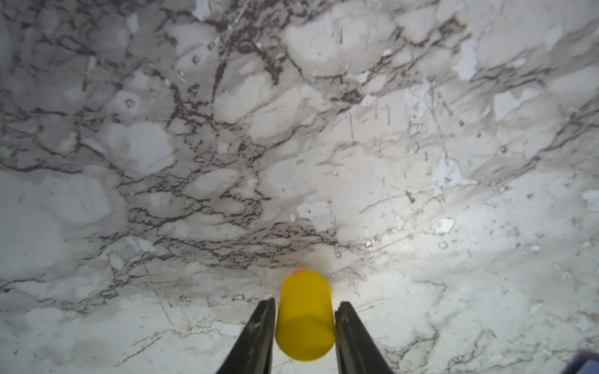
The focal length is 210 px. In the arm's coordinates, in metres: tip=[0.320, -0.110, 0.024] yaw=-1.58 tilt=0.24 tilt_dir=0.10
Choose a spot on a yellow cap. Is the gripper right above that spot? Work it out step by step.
Yellow cap: pixel (304, 327)
Where the gripper would land: (302, 309)
Error right in the image: about 0.001 m
Error up in the image: about 0.003 m
Image right, in the arm's axes = (cos(yaw), sin(yaw)) = (cos(-1.58), sin(-1.58)) = (-0.009, -1.000)
Image up, in the arm's axes = (-sin(yaw), cos(yaw)) = (1.000, -0.009)
Move = error right * image right + error up * image up = 0.001 * (-0.009, -1.000) + 0.003 * (1.000, -0.009) = (0.003, -0.001) m
Target = tip + move = (0.320, -0.110) + (0.003, -0.001) = (0.323, -0.111) m
Distance to move = sqrt(0.003^2 + (-0.001)^2) = 0.003 m
Lined up (within 0.02 m)? 0.003 < 0.02, so yes
